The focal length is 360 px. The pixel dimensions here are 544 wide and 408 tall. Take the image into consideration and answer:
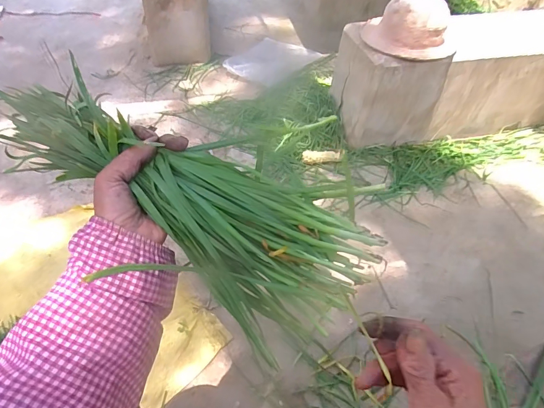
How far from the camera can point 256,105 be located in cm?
133.4

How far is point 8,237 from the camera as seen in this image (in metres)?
0.91

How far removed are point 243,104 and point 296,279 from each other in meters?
1.15

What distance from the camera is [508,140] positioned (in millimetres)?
1261

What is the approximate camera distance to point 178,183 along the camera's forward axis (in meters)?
0.30

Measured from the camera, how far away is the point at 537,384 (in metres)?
0.54

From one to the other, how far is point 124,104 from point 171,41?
36.5cm

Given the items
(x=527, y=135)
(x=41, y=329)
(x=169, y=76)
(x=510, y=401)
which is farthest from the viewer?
(x=169, y=76)

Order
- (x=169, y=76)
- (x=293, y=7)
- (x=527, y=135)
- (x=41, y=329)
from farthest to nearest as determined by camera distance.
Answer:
(x=293, y=7) → (x=169, y=76) → (x=527, y=135) → (x=41, y=329)

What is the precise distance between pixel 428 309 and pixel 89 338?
771mm

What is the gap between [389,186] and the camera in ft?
3.59

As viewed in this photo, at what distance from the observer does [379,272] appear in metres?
0.89

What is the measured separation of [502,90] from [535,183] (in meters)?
0.29

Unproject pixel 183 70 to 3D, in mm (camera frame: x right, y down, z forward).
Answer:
(-387, -582, 1531)

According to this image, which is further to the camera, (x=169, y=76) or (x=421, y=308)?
(x=169, y=76)

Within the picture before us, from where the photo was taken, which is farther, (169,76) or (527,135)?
(169,76)

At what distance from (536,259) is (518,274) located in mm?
108

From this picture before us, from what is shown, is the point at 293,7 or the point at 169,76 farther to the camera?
the point at 293,7

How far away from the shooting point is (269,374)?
726 millimetres

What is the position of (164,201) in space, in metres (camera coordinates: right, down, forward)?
(-0.094, -0.002, 0.303)

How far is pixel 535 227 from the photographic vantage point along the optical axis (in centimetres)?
103.2

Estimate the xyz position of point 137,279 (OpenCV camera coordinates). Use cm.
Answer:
(-10.9, 6.1, 28.0)

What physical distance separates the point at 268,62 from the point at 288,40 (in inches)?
15.24
